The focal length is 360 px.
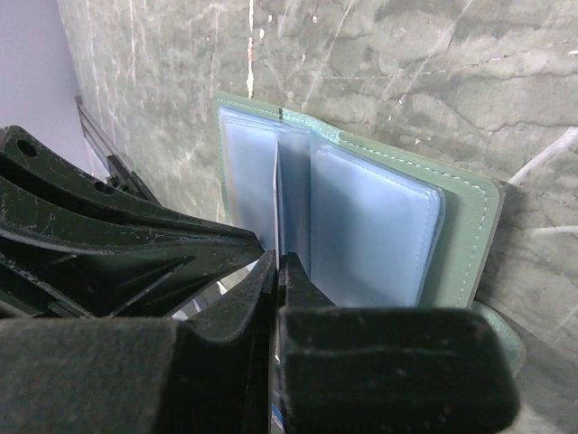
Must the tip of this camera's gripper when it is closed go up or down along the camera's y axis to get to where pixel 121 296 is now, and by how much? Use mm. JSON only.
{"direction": "down", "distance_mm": 22}

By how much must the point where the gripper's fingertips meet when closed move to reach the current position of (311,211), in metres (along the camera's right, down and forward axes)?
(0.010, -0.018, 0.003)

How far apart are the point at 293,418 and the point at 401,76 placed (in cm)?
10.6

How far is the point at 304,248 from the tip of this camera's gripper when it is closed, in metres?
0.016

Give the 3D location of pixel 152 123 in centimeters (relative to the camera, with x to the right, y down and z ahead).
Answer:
(-13.0, -8.2, 32.0)

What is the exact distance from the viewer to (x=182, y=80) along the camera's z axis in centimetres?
23.9

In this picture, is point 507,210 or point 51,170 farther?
point 51,170

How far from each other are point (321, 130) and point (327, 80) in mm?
19

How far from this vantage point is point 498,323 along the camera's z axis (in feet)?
0.350

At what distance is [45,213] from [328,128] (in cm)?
11.0

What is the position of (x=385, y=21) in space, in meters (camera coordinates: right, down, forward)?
(0.028, -0.059, 0.109)

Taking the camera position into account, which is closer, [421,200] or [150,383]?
[150,383]

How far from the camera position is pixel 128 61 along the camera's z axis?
32.0cm

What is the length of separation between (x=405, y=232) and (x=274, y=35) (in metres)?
0.102

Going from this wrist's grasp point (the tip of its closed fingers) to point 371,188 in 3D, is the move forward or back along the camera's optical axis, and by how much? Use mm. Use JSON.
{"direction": "back", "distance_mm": 32}

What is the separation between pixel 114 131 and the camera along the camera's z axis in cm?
45.3

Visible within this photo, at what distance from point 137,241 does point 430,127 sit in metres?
0.123

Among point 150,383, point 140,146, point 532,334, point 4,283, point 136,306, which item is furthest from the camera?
point 140,146

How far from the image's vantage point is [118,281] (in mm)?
169

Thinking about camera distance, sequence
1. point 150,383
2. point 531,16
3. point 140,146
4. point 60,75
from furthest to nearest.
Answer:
1. point 60,75
2. point 140,146
3. point 531,16
4. point 150,383

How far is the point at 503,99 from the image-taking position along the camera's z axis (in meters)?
0.089

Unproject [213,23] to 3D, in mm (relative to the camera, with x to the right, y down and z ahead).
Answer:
(-44, -101, 187)

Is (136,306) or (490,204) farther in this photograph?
(136,306)

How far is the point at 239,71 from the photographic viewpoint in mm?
181

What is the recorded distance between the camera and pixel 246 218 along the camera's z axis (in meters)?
0.203

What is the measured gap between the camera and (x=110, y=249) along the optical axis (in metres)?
0.141
